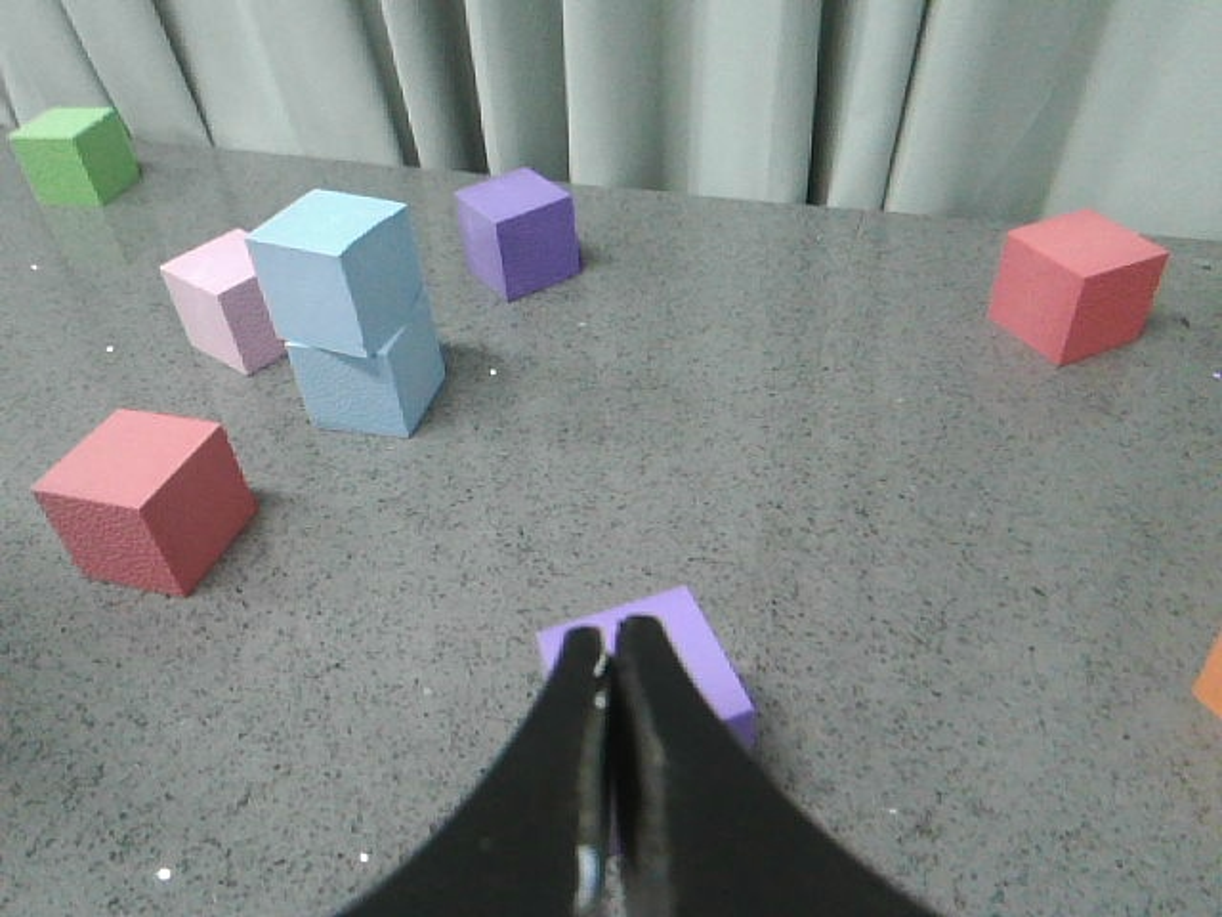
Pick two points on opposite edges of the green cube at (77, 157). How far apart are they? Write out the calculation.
Real span ~ 9.4 cm
Edge pixels: (54, 107), (100, 205)
Span in pixels = sqrt((100 - 54)**2 + (205 - 107)**2) = 108 px
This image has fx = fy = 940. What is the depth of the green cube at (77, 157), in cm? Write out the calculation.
Distance from the camera = focal length * real span / span in pixels = 940 * 9.4 / 108 = 81.8 cm
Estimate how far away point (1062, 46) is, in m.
0.642
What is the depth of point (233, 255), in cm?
59.0
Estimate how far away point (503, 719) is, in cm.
39.1
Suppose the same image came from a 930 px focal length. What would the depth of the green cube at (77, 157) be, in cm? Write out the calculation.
Distance from the camera = focal length * real span / span in pixels = 930 * 9.4 / 108 = 80.9 cm
